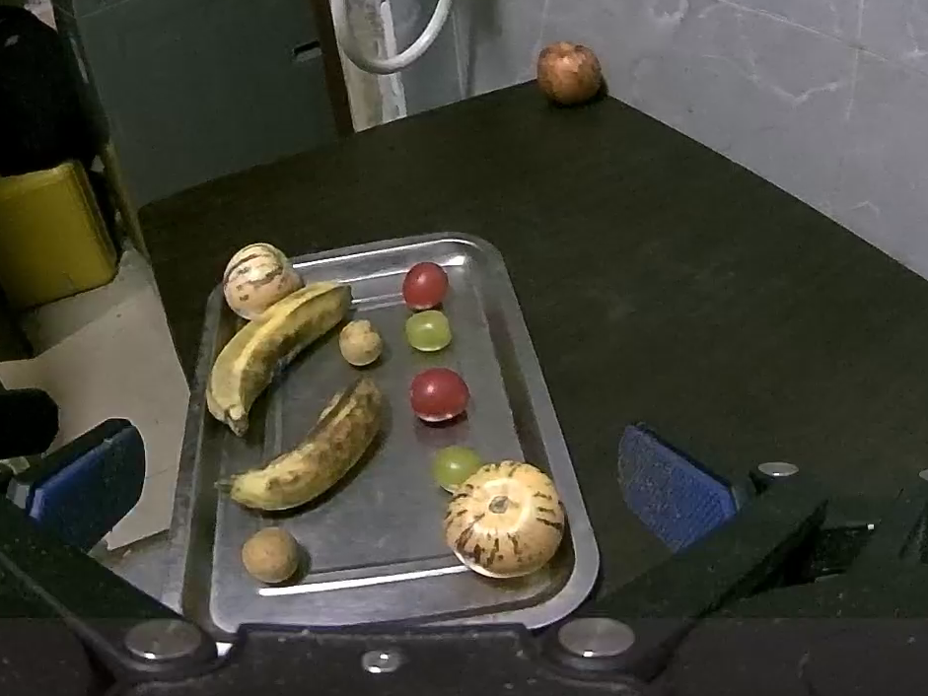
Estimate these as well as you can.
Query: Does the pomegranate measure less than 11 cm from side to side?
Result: yes
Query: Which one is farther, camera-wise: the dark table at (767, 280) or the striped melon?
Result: dark table
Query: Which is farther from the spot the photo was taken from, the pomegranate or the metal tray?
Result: pomegranate
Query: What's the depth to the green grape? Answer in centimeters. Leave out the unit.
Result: 45.3
